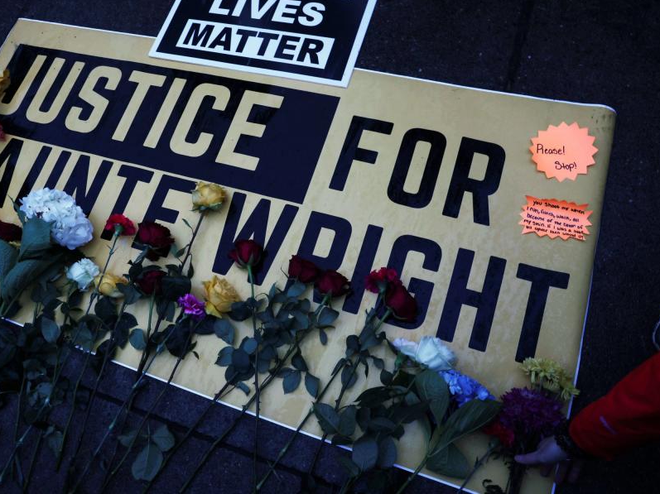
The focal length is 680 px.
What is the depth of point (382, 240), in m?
1.324
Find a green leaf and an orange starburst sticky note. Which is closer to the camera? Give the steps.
Green leaf: pixel (465, 421), depth ≈ 109.5 cm
Orange starburst sticky note: pixel (555, 218), depth ≈ 127.1 cm
Depths: 109.5 < 127.1
Closer: green leaf
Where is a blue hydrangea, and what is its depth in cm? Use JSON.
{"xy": [464, 387], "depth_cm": 112.7}
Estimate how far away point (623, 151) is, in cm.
131.1
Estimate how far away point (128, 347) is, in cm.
133.1
